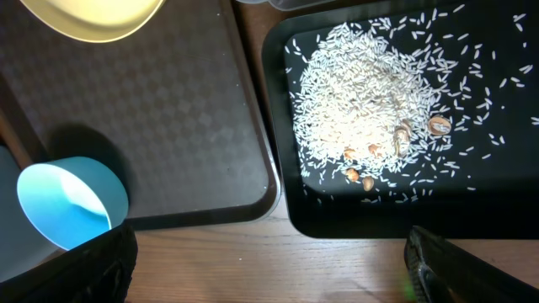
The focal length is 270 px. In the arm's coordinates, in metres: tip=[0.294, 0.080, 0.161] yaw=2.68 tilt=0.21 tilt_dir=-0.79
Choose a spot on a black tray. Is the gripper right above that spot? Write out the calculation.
Black tray: pixel (491, 213)
Going straight down, the gripper lands at: (305, 124)
Error right in the picture ≈ 0.167 m
Error up in the picture ≈ -0.069 m
Picture right, in the arm's axes = (cos(yaw), sin(yaw)) = (cos(2.68), sin(2.68)) = (-0.895, 0.445)
Picture up, in the arm's axes = (-sin(yaw), cos(yaw)) = (-0.445, -0.895)
Move = error right × picture right + error up × picture up = 0.167 × (-0.895, 0.445) + (-0.069) × (-0.445, -0.895) = (-0.119, 0.136) m
Goal = tip + move = (0.294, 0.080) + (-0.119, 0.136) = (0.175, 0.216) m
Length of the move = √((-0.119)² + 0.136²) = 0.181 m
Lined up (within 0.02 m)? 0.181 ≥ 0.02, so no
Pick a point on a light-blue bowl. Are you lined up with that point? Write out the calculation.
Light-blue bowl: pixel (72, 194)
Going straight down, the gripper lands at: (305, 124)
Error right in the picture ≈ -0.294 m
Error up in the picture ≈ -0.112 m
Picture right, in the arm's axes = (cos(yaw), sin(yaw)) = (cos(2.68), sin(2.68)) = (-0.895, 0.445)
Picture up, in the arm's axes = (-sin(yaw), cos(yaw)) = (-0.445, -0.895)
Move = error right × picture right + error up × picture up = -0.294 × (-0.895, 0.445) + (-0.112) × (-0.445, -0.895) = (0.313, -0.031) m
Goal = tip + move = (0.294, 0.080) + (0.313, -0.031) = (0.607, 0.049) m
Length of the move = √(0.313² + (-0.031)²) = 0.315 m
Lined up (within 0.02 m)? 0.315 ≥ 0.02, so no
